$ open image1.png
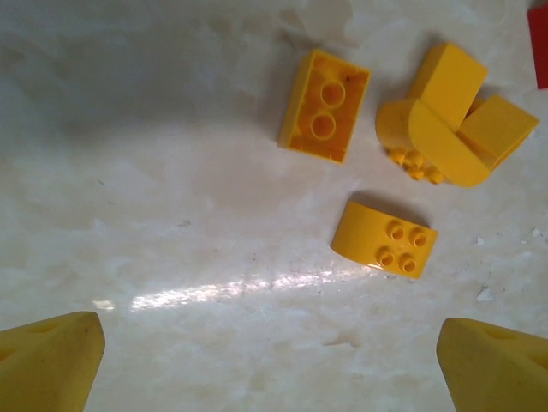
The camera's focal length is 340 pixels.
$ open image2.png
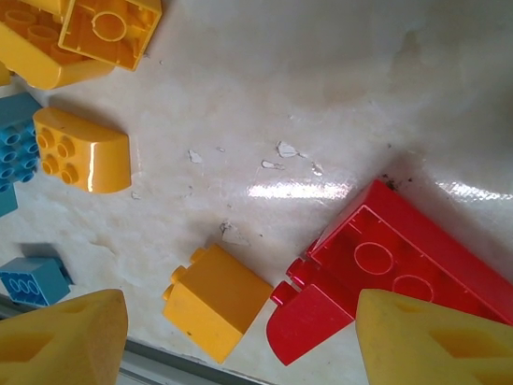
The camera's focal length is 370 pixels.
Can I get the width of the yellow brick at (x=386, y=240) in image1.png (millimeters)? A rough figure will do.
31 mm.

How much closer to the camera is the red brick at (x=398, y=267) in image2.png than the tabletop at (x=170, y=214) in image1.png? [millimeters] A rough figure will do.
62 mm.

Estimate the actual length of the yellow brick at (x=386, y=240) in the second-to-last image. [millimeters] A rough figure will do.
58 mm.

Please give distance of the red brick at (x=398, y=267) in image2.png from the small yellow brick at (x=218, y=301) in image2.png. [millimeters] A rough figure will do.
82 mm.

